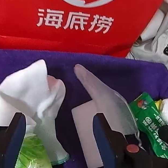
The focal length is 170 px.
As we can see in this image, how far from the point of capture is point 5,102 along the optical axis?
134 mm

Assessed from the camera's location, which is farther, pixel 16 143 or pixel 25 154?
pixel 25 154

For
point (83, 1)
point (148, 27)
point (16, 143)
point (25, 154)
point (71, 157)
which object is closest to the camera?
point (16, 143)

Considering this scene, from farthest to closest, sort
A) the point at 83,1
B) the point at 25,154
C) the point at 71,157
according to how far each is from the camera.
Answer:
the point at 71,157
the point at 83,1
the point at 25,154

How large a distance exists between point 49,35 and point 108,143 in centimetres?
16.3

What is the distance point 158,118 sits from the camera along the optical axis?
0.23 m

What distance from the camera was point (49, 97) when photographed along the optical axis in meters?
0.19

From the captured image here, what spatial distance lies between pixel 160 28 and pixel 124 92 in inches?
5.21

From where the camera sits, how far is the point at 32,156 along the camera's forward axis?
142mm

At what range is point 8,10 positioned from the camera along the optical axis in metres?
0.16

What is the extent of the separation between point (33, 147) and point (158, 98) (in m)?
0.23

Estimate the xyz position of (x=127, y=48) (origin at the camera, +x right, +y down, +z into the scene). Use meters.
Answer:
(0.073, -0.057, 0.264)

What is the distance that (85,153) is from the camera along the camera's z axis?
18.3 centimetres

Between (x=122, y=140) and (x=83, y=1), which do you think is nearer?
(x=122, y=140)

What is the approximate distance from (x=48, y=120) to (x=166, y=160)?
14.0 centimetres

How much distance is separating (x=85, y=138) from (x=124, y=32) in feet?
0.50

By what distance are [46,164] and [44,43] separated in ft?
0.50

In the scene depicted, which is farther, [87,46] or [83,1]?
[87,46]

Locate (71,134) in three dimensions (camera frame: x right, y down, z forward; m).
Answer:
(-0.015, 0.066, 0.207)

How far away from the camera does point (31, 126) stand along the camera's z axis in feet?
0.52

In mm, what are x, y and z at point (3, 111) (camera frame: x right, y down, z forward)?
(-69, 25, 131)

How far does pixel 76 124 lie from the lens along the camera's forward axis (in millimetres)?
198

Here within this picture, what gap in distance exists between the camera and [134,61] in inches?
10.86
